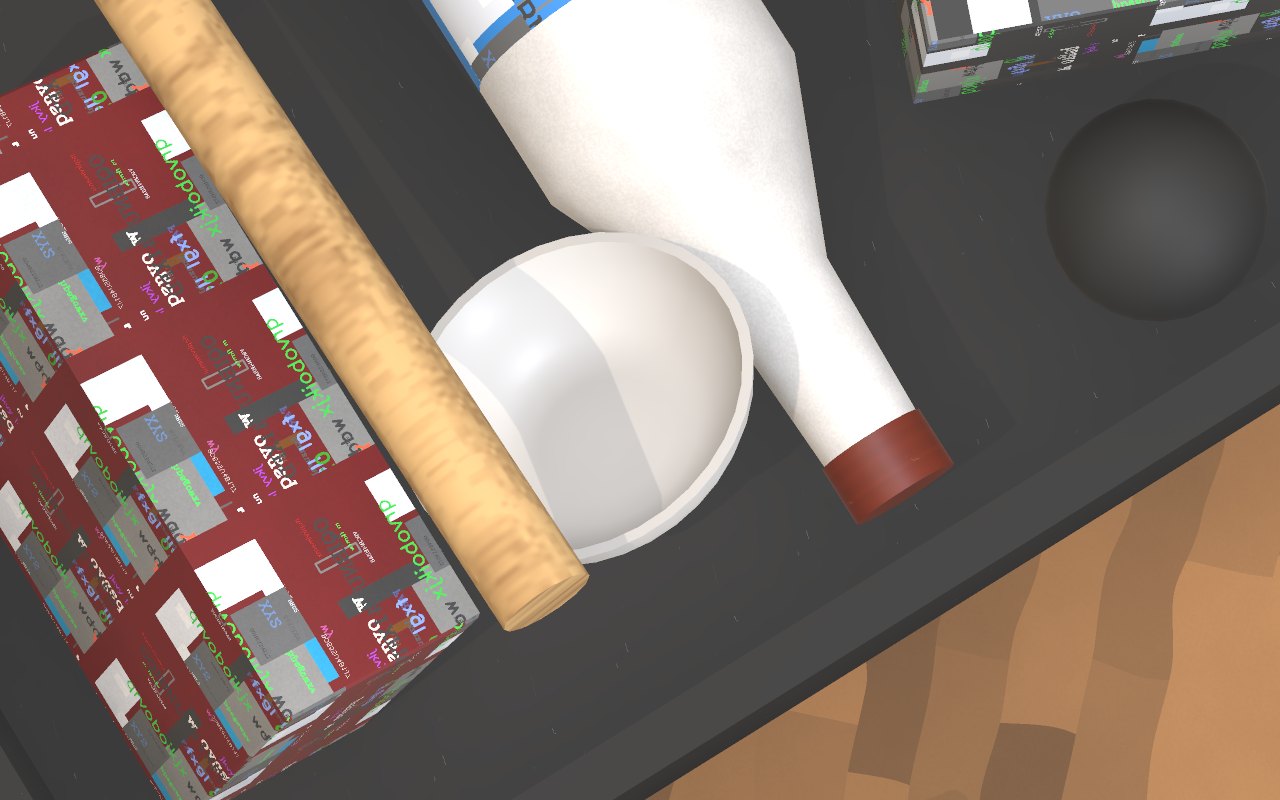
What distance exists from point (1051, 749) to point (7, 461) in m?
0.288

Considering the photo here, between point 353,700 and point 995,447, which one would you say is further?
point 995,447

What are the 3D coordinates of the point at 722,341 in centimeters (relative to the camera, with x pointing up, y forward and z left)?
(1.5, 125.5, -2.1)

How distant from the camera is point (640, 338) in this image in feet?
4.186

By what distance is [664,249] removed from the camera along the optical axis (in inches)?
49.60

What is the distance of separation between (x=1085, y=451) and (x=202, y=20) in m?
0.250

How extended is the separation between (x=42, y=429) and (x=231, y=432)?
0.172ft

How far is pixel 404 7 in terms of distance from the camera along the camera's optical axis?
1.329 meters

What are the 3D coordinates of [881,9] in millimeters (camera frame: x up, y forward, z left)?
(107, 1329, -66)

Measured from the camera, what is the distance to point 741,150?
1255 millimetres

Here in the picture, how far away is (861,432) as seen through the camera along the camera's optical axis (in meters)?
1.259

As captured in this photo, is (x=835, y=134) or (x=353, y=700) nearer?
(x=353, y=700)

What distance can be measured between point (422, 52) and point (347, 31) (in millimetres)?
21

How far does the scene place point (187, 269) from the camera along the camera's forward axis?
1.227 metres

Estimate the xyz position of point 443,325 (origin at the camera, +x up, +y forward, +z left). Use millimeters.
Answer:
(20, 1272, 51)

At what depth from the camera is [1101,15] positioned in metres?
1.256

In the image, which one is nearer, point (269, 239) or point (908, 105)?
point (269, 239)

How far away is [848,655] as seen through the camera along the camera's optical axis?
1.239 meters

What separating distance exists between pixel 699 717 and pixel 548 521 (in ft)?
0.233

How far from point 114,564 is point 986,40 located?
0.262 meters

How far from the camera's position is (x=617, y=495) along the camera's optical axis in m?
1.257
